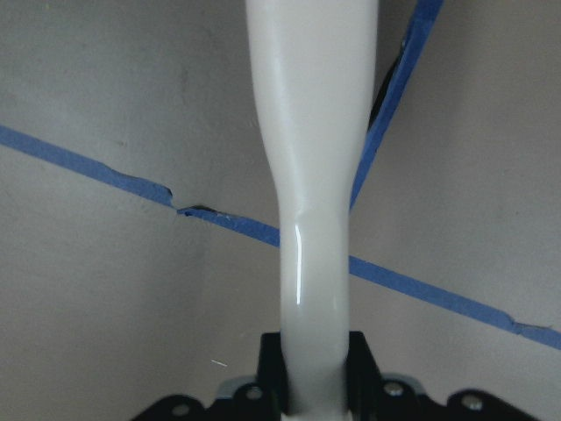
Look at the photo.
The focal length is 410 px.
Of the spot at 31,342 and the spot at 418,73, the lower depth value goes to the spot at 418,73.
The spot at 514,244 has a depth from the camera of 20.0 cm.
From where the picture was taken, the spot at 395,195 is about 19.8 cm away.
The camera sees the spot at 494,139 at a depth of 18.4 cm.
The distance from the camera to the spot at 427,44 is 17.4 cm.
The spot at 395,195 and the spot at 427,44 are 6.9 cm apart.
